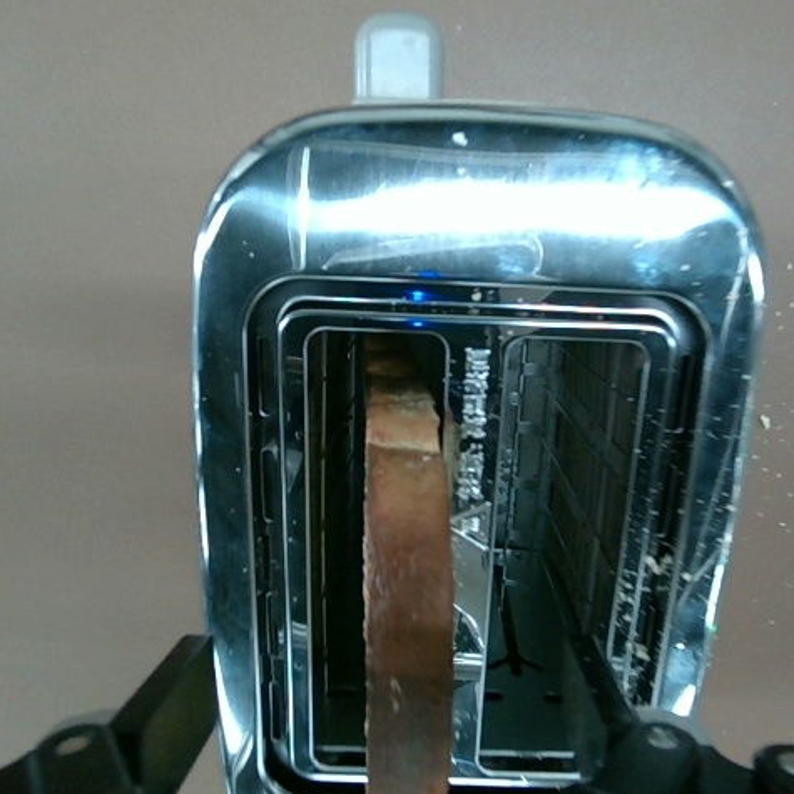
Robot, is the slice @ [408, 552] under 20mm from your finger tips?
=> no
